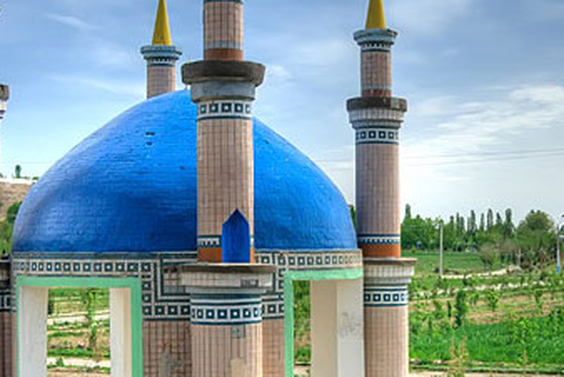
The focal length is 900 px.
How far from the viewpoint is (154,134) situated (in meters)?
13.3

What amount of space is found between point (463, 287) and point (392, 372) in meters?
40.6

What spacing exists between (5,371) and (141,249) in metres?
3.00

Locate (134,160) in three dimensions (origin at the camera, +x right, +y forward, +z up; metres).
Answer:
(-1.98, 12.91, 0.37)

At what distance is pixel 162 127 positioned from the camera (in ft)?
44.1

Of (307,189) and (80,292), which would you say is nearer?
(307,189)

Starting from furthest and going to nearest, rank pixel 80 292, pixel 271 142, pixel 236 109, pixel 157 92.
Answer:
pixel 80 292 > pixel 157 92 > pixel 271 142 > pixel 236 109

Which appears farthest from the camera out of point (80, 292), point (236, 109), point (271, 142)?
point (80, 292)

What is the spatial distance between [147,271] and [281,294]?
68.6 inches

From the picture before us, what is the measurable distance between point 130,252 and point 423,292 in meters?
40.5

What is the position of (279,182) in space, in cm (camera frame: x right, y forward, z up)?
(-2, 1274, 8)

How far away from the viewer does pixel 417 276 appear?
221 ft

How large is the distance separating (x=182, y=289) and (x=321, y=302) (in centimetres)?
334

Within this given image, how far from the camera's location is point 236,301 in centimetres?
1089

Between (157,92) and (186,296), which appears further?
(157,92)

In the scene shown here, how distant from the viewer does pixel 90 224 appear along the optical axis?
1246 cm

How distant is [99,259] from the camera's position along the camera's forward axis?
1220cm

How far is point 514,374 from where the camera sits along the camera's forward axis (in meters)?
23.3

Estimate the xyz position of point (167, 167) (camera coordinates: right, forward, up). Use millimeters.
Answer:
(-1524, 12764, 275)

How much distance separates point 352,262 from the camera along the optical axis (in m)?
13.3

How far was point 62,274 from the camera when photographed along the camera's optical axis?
12.5 m

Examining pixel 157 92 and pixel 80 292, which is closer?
pixel 157 92

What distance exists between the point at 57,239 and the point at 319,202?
356cm
